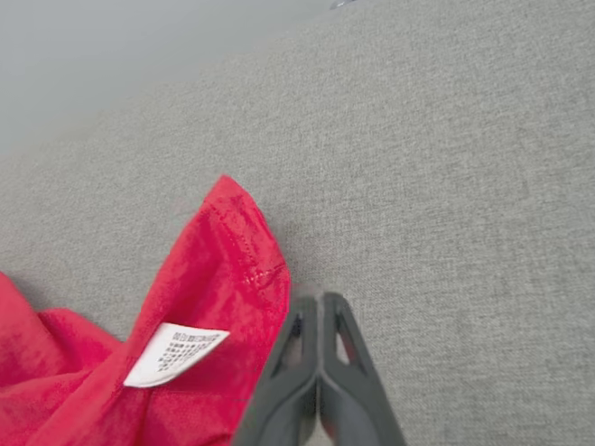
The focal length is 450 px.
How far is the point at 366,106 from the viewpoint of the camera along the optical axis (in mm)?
243

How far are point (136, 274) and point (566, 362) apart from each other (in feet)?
0.68

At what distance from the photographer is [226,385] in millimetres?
156

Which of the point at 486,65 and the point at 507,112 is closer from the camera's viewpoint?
the point at 507,112

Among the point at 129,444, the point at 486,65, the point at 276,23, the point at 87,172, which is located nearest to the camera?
the point at 129,444

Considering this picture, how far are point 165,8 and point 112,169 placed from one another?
1.325 ft

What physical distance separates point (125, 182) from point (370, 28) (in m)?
0.19

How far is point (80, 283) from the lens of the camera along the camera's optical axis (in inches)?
10.42

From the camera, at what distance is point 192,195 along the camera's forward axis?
263 mm

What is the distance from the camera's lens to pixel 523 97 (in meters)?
0.20

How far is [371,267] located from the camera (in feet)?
0.59

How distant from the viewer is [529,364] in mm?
135

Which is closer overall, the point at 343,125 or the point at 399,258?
the point at 399,258

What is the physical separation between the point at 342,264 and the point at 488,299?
0.06 meters

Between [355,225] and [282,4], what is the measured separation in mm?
521

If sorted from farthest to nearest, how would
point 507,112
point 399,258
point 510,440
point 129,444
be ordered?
point 507,112, point 399,258, point 129,444, point 510,440

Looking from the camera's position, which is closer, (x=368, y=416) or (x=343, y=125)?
(x=368, y=416)

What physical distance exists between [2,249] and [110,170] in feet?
0.35

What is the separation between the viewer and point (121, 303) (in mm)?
236

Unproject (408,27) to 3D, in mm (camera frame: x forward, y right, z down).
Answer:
(275, 67, -116)

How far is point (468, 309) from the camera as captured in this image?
0.15m

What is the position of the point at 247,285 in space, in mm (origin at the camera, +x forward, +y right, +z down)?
(170, -19, 24)

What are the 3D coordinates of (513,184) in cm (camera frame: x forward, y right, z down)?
(17.4, 8.5, -1.5)
